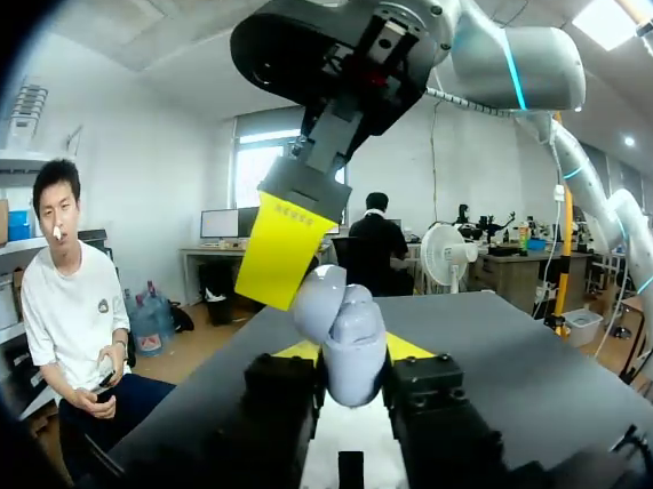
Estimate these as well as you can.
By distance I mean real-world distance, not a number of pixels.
Going straight from pixel (433, 128) to pixel (190, 307) covers 3.72 m.
Measured in 3D, the distance from pixel (485, 160) to pixel (436, 278) is 2.25 m.
The camera sees pixel (392, 177) at a depth of 2.75 m.
Checking pixel (485, 160) against pixel (269, 109), the one with less depth is pixel (485, 160).
Straight-line distance, pixel (530, 185) to pixel (269, 109): 3.61 m.
From the lens, pixel (190, 307) is about 2.53 m away.
